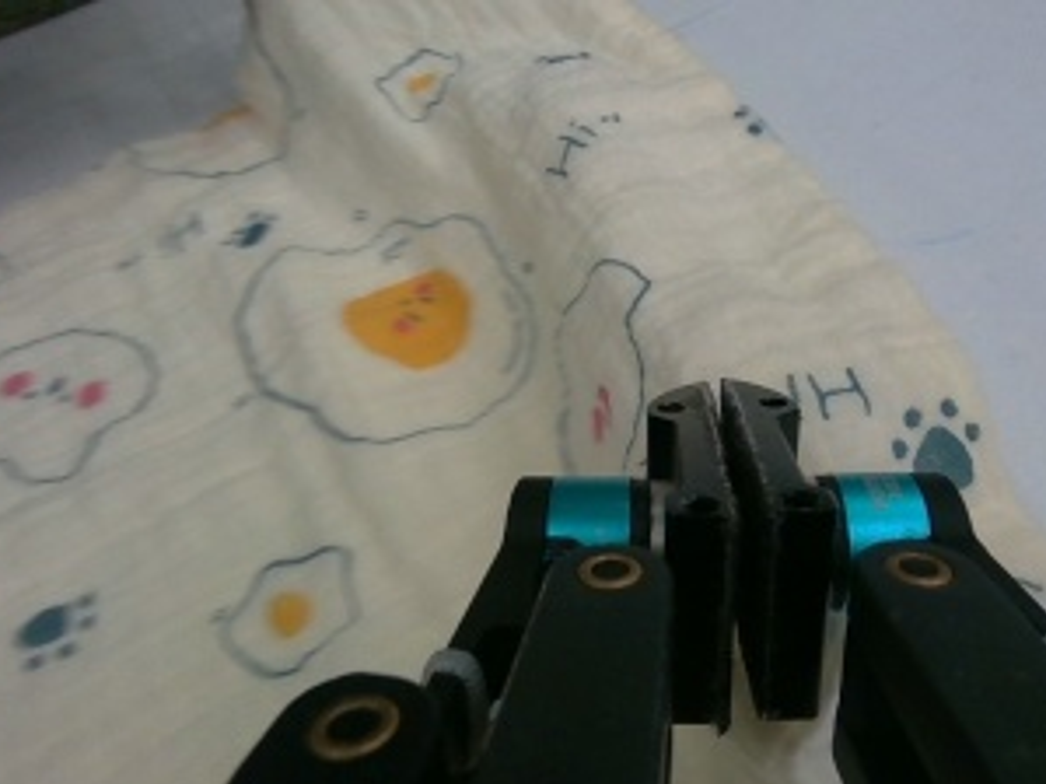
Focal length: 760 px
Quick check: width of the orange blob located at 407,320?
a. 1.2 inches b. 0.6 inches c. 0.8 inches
a.
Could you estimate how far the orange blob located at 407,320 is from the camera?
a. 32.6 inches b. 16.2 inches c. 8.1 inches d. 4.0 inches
c.
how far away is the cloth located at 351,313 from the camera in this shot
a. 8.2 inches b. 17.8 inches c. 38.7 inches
a.
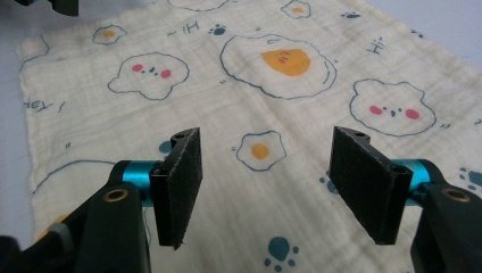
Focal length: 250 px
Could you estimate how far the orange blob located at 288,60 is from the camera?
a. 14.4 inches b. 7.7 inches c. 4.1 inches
b.
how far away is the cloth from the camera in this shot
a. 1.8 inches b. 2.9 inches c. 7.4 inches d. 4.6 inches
c.
